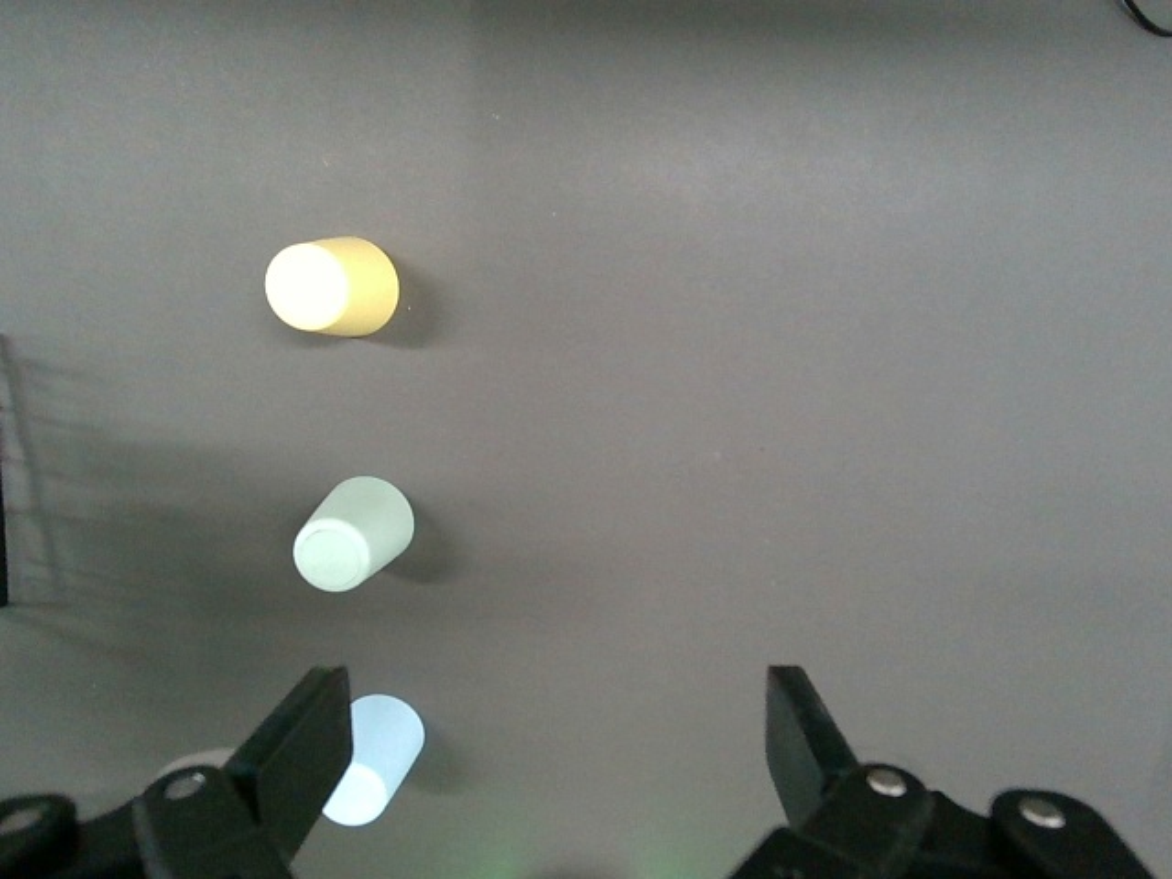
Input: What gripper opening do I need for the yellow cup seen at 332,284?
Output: The span of the yellow cup seen at 332,284 from edge to edge is 6.6cm.
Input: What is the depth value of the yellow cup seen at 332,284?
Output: The yellow cup seen at 332,284 is at a depth of 46.5cm.
